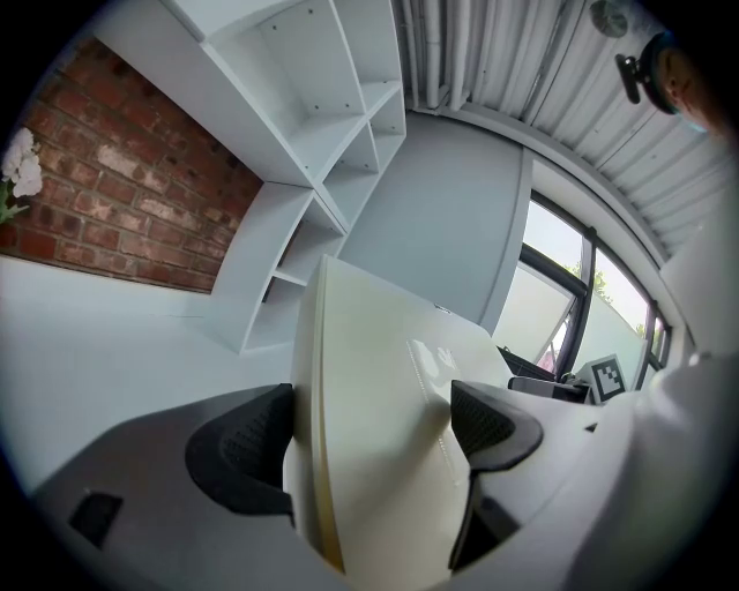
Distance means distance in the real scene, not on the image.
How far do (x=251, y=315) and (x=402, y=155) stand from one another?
54.08 inches

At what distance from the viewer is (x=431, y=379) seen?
0.114 meters

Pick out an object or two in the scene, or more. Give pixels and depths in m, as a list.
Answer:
- cream board (382, 426): 0.079 m

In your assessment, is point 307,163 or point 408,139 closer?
point 307,163

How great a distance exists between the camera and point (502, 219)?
88.0 centimetres

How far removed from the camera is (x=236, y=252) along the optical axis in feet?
1.466

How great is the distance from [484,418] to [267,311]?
826mm

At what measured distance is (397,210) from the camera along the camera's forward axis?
1011 millimetres

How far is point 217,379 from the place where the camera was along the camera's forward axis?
0.291 metres

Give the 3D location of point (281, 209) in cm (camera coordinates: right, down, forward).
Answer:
(-25.5, -24.6, 43.0)

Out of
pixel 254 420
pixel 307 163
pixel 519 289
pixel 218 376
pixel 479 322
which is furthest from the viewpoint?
pixel 519 289

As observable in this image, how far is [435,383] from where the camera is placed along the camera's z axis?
0.113 metres

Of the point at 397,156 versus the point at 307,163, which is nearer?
the point at 307,163

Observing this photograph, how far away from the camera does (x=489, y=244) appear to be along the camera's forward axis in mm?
884

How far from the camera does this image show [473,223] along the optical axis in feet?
2.996

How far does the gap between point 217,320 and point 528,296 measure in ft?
6.250

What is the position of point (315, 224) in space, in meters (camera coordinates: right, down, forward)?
(-0.235, -0.304, 0.684)

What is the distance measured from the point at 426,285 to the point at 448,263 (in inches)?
7.03
